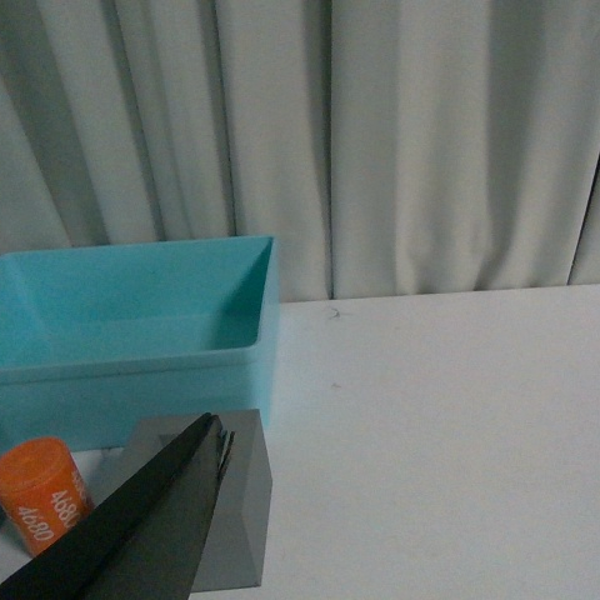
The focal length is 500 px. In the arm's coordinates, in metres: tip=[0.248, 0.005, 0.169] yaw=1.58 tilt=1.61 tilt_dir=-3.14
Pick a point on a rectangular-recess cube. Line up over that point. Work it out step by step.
Rectangular-recess cube: at (243, 513)
Going straight down, the gripper lands: below the image
Offset right in the image: about -0.085 m
Offset up in the image: about 0.127 m
Image right, in the arm's axes = (cos(yaw), sin(yaw)) = (cos(1.58), sin(1.58)) = (-0.009, 1.000)
Image up, in the arm's axes = (-sin(yaw), cos(yaw)) = (-1.000, -0.009)
Move = offset right * image right + offset up * image up = -0.085 * (-0.009, 1.000) + 0.127 * (-1.000, -0.009) = (-0.126, -0.086) m
Goal = tip + move = (0.248, 0.005) + (-0.126, -0.086) = (0.122, -0.081) m
Distance to move = sqrt((-0.126)^2 + (-0.086)^2) = 0.153 m
Lined up before moving (within 0.02 m)? 0.153 >= 0.02, so no
